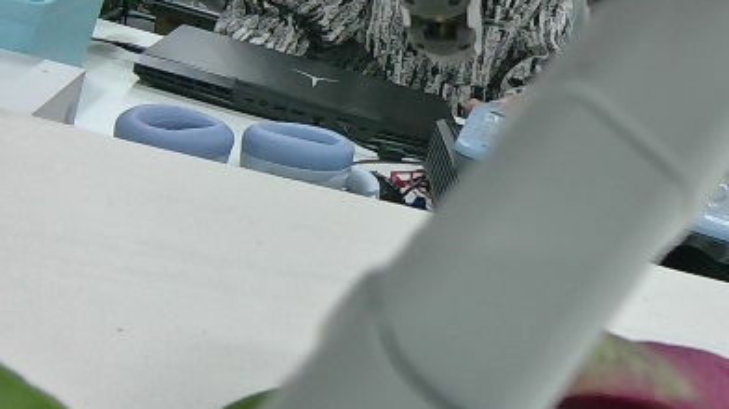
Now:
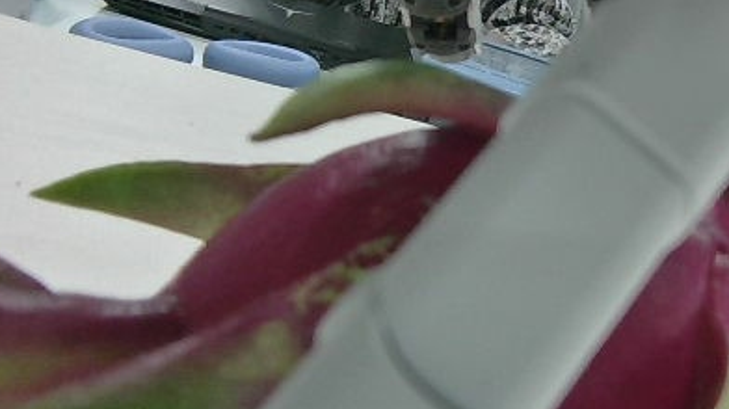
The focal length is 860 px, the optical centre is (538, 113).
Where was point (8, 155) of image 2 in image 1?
[102, 296]
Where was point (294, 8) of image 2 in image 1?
[316, 74]
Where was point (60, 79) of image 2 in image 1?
[132, 199]
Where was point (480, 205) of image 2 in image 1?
moved
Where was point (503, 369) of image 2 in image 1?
moved
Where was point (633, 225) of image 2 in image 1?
moved
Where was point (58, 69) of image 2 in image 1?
[129, 188]
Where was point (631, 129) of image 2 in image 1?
moved
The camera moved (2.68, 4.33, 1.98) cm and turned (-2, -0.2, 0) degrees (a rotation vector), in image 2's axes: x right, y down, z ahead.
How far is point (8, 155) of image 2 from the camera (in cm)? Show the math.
In image 1: (102, 296)
Lens distortion: small
With the camera's turn undone = (102, 296) rotated by (2, 0.2, 0) degrees = (109, 265)
Parallax in y = 265 - 155 = 110 px
Pixels from centre = 265 - 113 = 152 px
Depth = (focal length × move down - pixels from centre × move ahead) / parallax = (860 × 4.33 - 152 × 1.98) / 110 = (3723.8 - 300.96) / 110 = 3422.84 / 110 = 31.1 cm
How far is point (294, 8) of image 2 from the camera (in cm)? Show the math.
In image 1: (316, 74)
Lens distortion: small
With the camera's turn undone = (316, 74) rotated by (2, 0.2, 0) degrees = (319, 44)
Parallax in y = 44 - 8 = 36 px
Pixels from centre = 44 - 113 = -69 px
Depth = (focal length × move down - pixels from centre × move ahead) / parallax = (860 × 4.33 - (-69) × 1.98) / 36 = (3723.8 - (-136.62)) / 36 = 3860.42 / 36 = 107.2 cm
